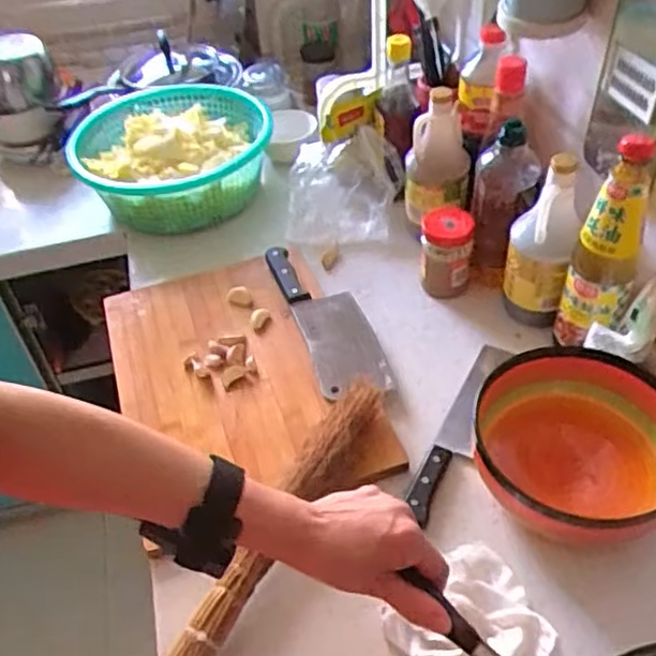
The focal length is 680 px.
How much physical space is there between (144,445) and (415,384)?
18.58 inches

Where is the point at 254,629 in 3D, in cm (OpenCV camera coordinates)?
(-6.7, 27.6, 62.3)

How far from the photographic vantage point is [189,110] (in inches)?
43.92

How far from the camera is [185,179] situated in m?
0.977

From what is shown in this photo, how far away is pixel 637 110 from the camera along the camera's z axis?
702 mm

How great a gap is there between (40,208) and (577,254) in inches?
36.64

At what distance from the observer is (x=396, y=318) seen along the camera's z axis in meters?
0.903

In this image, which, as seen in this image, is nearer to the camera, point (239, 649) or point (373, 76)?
point (239, 649)

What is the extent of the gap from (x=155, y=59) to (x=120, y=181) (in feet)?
1.316

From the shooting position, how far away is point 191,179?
0.975 m

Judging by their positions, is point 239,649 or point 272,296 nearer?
point 239,649

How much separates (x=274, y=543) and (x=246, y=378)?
36.8 cm

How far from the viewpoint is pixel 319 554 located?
45.6 centimetres

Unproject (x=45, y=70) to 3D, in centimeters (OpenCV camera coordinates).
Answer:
(-48.2, -44.0, 116.2)

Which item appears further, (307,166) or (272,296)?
(307,166)

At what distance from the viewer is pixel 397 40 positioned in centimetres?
92.7

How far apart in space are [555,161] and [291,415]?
1.320 feet

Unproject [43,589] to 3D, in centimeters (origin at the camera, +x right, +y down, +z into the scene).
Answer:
(-59.4, 54.5, 142.2)

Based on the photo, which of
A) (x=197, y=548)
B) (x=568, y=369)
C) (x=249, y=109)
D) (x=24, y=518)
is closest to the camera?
(x=197, y=548)

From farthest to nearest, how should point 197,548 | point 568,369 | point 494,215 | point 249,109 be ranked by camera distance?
point 249,109, point 494,215, point 568,369, point 197,548

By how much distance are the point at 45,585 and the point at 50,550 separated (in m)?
0.076

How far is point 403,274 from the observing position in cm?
94.3

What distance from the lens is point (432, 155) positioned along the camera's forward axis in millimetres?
921
